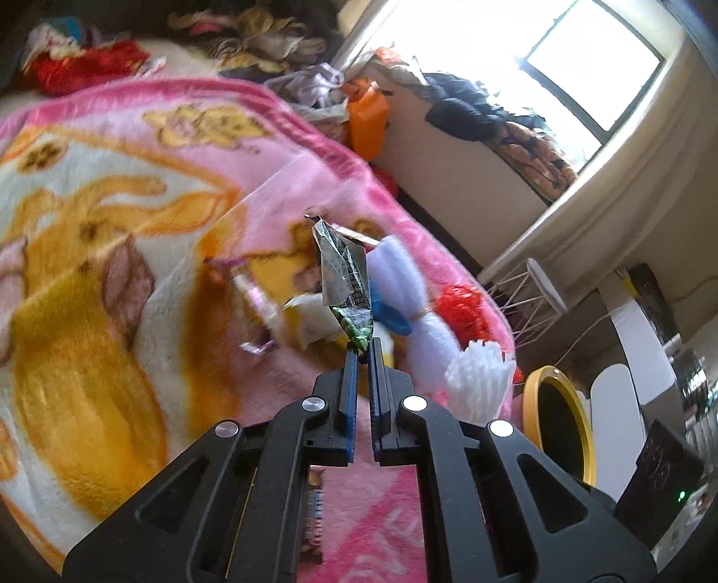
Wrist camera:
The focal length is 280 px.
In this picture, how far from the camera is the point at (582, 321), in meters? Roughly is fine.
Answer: 1.15
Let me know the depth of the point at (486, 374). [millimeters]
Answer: 154
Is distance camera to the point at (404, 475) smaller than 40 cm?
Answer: Yes.
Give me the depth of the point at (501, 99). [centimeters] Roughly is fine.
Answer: 124
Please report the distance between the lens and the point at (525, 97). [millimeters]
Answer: 1426
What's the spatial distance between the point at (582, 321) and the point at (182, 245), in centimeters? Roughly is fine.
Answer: 170
